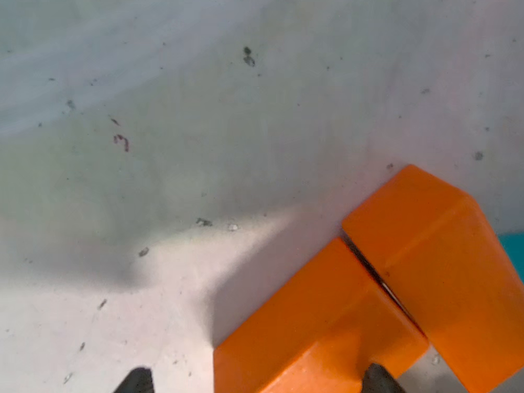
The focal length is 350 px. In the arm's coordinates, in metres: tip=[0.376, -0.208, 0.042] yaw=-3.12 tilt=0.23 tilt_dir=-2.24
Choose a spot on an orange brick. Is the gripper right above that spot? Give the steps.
Orange brick: at (328, 326)
Where the gripper would land: (247, 296)
Gap right in the image ~ 0.020 m
Gap up in the image ~ 0.008 m, after correcting for the viewing angle (in raw pixels, the point is below the landing spot)
Image right, in the arm's axes = (cos(yaw), sin(yaw)) = (cos(-3.12), sin(-3.12)) = (-1.000, -0.022)
Image up, in the arm's axes = (-sin(yaw), cos(yaw)) = (0.022, -1.000)
Move = gap right * image right + gap up * image up = 0.020 * (-1.000, -0.022) + 0.008 * (0.022, -1.000) = (-0.020, -0.008) m
New position = tip + move = (0.376, -0.208) + (-0.020, -0.008) = (0.356, -0.216) m
Distance to move = sqrt((-0.020)**2 + (-0.008)**2) = 0.022 m
Lined up (within 0.02 m)? 0.022 >= 0.02, so no
